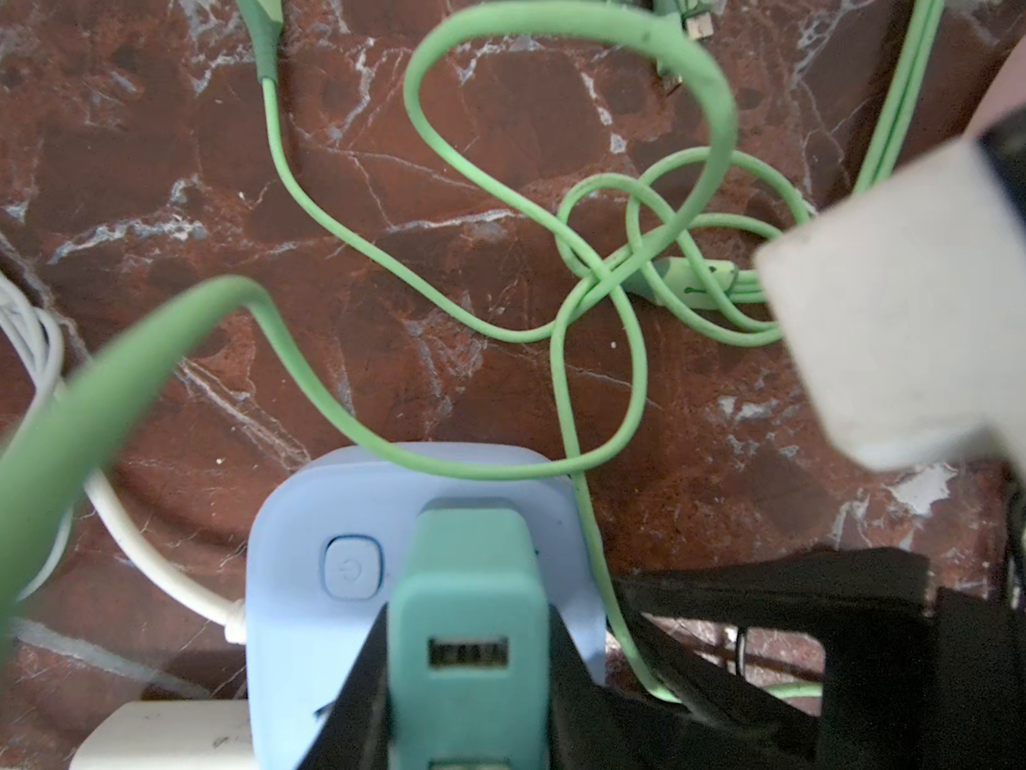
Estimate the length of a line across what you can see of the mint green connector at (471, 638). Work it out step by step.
Physical size ≈ 2.5 cm
Edges: (388, 638), (548, 638)
Size in the image = 548 - 388 = 160 px
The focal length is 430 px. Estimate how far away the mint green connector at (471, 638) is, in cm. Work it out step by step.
Distance from the camera = focal length × physical size / size in the image = 430 × 2.5 / 160 = 6.7 cm
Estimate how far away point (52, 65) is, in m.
0.147
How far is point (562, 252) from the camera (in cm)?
14.1
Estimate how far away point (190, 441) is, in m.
0.149
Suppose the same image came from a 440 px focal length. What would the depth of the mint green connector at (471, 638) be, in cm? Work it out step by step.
Distance from the camera = focal length × physical size / size in the image = 440 × 2.5 / 160 = 6.9 cm
